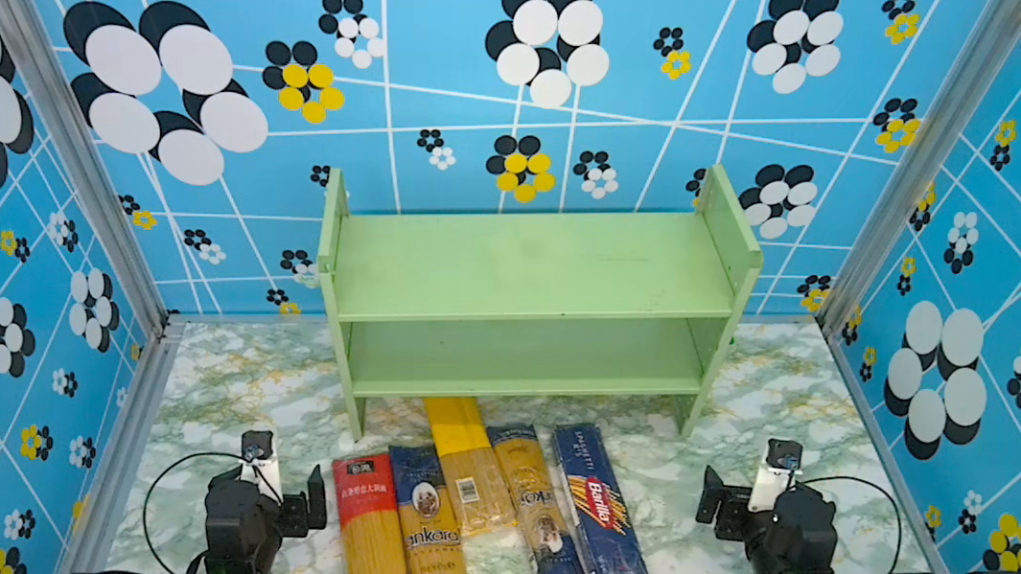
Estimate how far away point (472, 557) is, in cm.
94.7
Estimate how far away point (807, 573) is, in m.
0.726
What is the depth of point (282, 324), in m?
1.239
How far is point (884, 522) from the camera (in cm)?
97.6
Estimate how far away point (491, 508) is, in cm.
95.6
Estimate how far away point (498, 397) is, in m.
1.114
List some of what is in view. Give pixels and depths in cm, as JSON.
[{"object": "green wooden shelf", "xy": [577, 306], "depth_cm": 85.9}]
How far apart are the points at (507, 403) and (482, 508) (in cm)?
21.4
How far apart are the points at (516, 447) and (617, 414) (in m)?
0.186
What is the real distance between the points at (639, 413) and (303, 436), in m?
0.521
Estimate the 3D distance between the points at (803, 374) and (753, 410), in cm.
12.4
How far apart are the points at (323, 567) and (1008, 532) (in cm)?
86.7
